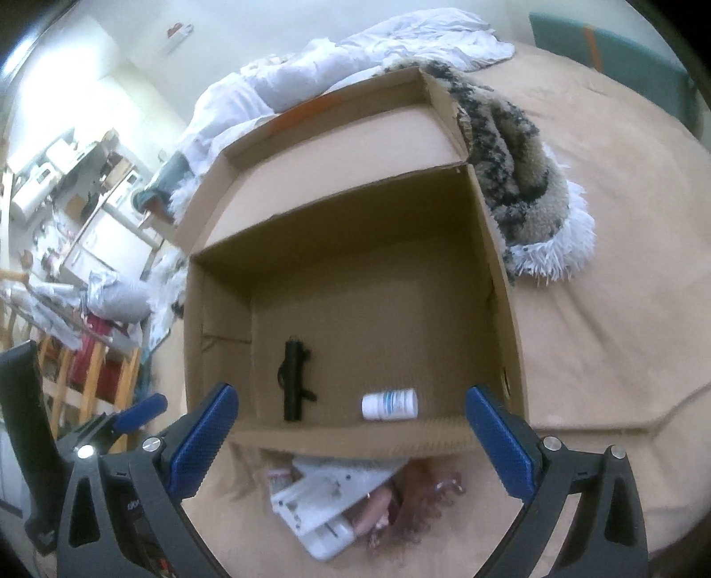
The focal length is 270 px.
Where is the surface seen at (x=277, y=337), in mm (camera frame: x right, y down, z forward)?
(-89, 34, 311)

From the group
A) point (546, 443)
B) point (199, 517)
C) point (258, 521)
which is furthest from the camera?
point (199, 517)

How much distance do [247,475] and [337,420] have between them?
135 millimetres

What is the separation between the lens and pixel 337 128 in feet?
0.905

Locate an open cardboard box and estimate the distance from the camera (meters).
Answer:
[355, 248], 0.279 meters

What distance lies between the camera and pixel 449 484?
187 millimetres

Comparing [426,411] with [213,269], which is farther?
[213,269]

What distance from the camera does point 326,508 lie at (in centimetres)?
18.0

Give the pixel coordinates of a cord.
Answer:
[293,382]

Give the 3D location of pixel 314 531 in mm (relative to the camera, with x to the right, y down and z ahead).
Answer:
(-35, 205, 186)

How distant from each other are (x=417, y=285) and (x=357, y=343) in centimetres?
8.3

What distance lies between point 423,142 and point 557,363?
225 millimetres

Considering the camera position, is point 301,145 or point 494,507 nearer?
point 494,507

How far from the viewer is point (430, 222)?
232 mm

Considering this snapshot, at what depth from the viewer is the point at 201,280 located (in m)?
0.264

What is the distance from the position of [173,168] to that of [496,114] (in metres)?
0.625

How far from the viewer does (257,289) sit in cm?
33.5

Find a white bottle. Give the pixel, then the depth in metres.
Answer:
[390, 403], 0.224 metres

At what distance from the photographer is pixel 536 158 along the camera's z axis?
0.730 feet

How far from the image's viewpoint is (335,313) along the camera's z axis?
0.287 meters

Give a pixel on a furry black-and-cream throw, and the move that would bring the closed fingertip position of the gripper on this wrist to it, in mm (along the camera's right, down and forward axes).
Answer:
(520,164), offset (190, -201, 109)
